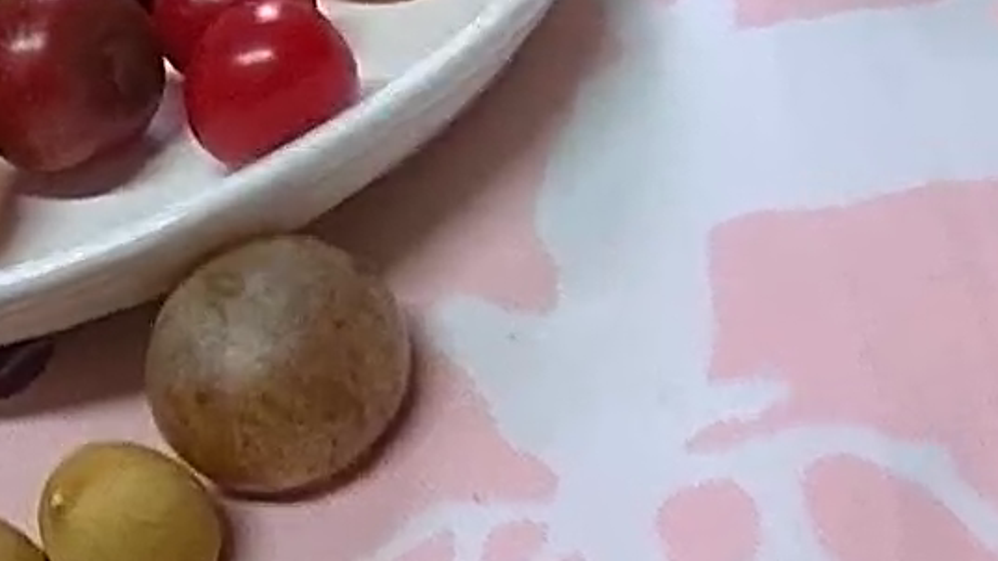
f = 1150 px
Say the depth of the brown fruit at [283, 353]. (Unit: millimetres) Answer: 163 millimetres
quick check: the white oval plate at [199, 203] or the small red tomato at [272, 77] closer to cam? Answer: the white oval plate
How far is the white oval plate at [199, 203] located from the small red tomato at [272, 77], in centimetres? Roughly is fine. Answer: 4 centimetres
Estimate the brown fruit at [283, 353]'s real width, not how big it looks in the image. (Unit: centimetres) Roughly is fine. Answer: 4 centimetres
